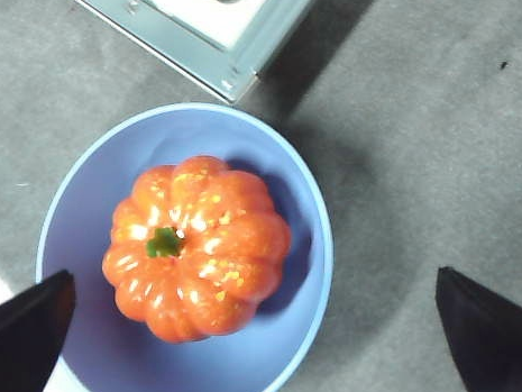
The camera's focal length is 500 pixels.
Determine the vertical component, in the gripper camera image, of the blue bowl at column 162, row 386's offset from the gripper's pointing line.
[A] 4.0 inches up
[B] 4.0 inches down
Answer:
[B]
left or right for the orange pumpkin at column 197, row 252
[A] right
[B] left
Answer:
[B]
Sideways adjustment for the blue bowl at column 162, row 386?
[A] 1.6 inches to the right
[B] 1.6 inches to the left
Answer:
[B]
I need the approach-axis distance from the fingertips to the orange pumpkin at column 197, row 252.
[A] 5.5 inches
[B] 2.9 inches
Answer:
[B]
What forward advance puts the fingertips level with the blue bowl at column 162, row 386?
[A] 1.7 inches
[B] 2.7 inches
Answer:
[B]
